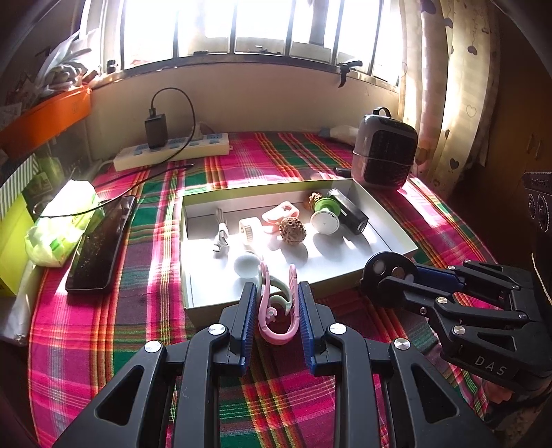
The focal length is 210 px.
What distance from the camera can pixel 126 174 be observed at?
33.5 cm

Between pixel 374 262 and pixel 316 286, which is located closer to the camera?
pixel 374 262

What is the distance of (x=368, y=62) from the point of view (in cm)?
44.7

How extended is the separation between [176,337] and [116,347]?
0.063m

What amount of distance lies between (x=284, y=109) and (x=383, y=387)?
59.0 centimetres

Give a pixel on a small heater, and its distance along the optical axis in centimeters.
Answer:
[385,151], 29.5 centimeters

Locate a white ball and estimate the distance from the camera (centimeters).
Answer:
[246, 265], 18.8 centimeters

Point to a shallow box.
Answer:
(391, 223)

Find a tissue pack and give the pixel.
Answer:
(62, 224)

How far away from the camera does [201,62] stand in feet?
1.159

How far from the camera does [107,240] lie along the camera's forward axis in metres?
0.199

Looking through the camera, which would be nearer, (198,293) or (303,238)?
(198,293)

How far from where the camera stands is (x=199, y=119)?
1.479ft

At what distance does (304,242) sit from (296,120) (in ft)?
1.422

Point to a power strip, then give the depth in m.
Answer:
(172, 151), 0.361 m

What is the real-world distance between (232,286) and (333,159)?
367 mm

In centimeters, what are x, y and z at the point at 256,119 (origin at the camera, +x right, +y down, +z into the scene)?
(-5.1, -30.3, 49.8)

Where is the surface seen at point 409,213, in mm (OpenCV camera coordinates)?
(232, -36, 315)

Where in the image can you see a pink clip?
[281, 212]

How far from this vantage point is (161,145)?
366 millimetres

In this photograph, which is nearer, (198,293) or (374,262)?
(374,262)

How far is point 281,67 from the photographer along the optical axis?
41.2 cm

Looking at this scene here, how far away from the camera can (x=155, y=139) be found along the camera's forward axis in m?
0.349
